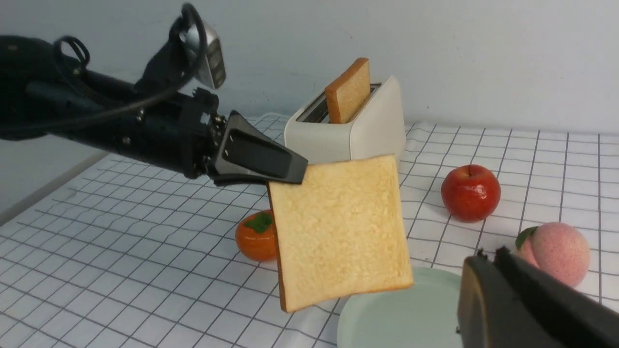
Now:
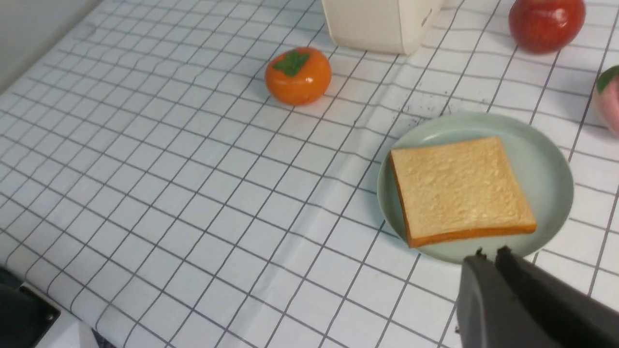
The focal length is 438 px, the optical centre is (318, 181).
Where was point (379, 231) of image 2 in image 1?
out of view
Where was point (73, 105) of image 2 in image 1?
[41, 260]
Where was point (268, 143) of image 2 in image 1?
[232, 297]
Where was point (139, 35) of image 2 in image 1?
[117, 199]
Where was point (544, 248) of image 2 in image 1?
out of view
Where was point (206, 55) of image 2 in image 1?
[180, 217]
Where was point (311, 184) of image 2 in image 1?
[273, 336]
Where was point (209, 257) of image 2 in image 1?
out of view
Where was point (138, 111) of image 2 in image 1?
[106, 267]
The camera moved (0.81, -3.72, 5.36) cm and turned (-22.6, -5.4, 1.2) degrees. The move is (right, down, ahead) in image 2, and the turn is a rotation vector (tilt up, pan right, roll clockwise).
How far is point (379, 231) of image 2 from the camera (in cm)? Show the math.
In image 1: out of view, so can't triangulate
Estimated depth ~ 45.7 cm
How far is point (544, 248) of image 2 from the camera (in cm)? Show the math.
In image 1: out of view, so can't triangulate
Estimated depth ~ 40.3 cm
